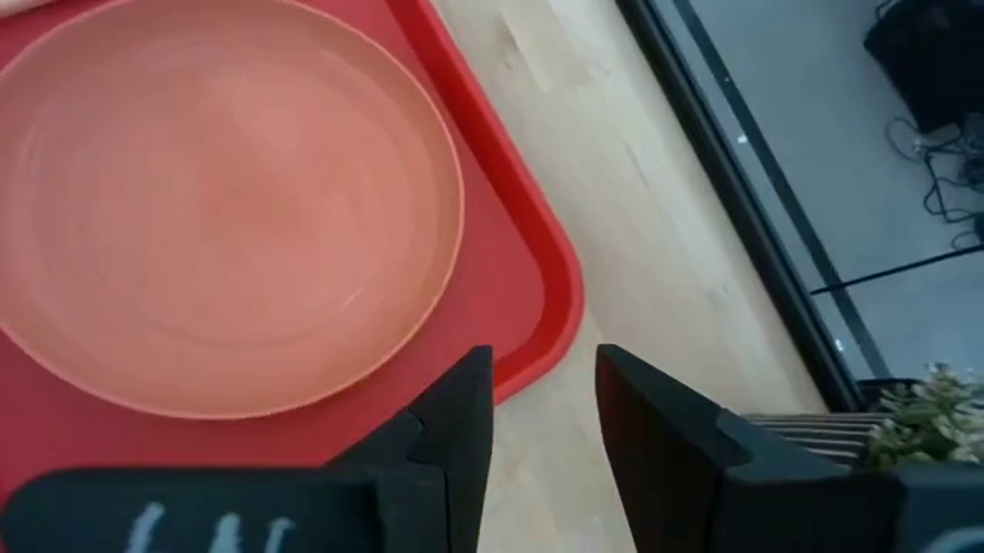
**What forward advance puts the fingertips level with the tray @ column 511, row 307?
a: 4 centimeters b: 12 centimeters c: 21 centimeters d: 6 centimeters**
c

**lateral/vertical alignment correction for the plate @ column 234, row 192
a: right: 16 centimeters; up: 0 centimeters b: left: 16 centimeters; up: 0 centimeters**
b

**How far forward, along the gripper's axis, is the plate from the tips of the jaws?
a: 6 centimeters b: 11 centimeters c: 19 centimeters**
c

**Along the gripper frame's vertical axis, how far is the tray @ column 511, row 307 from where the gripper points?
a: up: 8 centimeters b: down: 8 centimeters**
b

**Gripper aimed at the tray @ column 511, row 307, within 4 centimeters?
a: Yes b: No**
b

